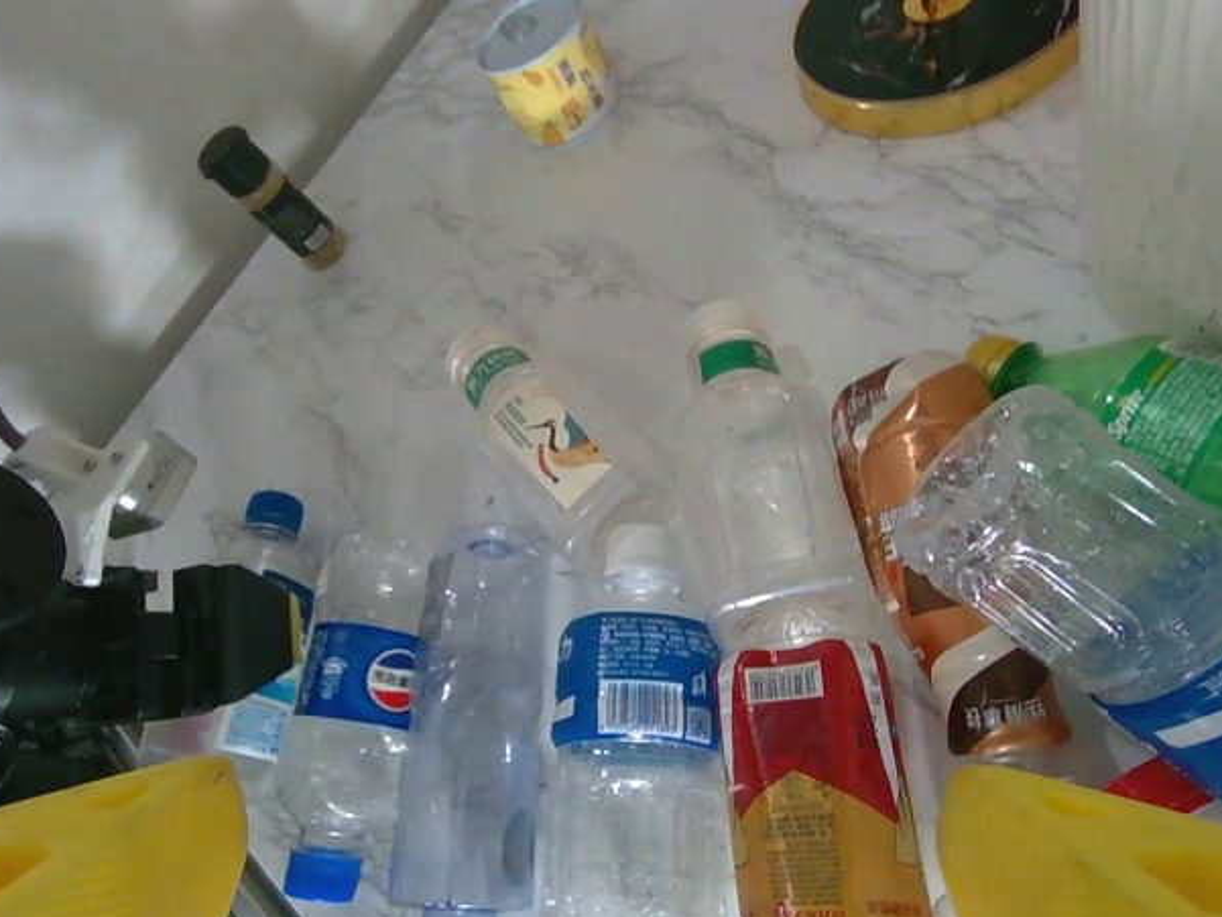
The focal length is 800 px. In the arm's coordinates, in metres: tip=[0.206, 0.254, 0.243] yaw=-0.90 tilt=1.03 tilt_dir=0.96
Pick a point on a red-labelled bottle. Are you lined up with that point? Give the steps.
Red-labelled bottle: at (816, 806)
Where the gripper would land, going straight down: (847, 902)
Error right in the picture ~ -0.005 m
Error up in the picture ~ 0.026 m
Picture right, in the arm's axes = (cos(yaw), sin(yaw)) = (cos(-0.90), sin(-0.90)) = (0.622, -0.783)
Picture up, in the arm's axes = (-sin(yaw), cos(yaw)) = (0.783, 0.622)
Move = error right * picture right + error up * picture up = -0.005 * (0.622, -0.783) + 0.026 * (0.783, 0.622) = (0.017, 0.020) m
Goal = tip + move = (0.206, 0.254) + (0.017, 0.020) = (0.223, 0.274) m
Distance to move = sqrt(0.017**2 + 0.020**2) = 0.026 m
Lined up (within 0.02 m)? 0.026 >= 0.02, so no
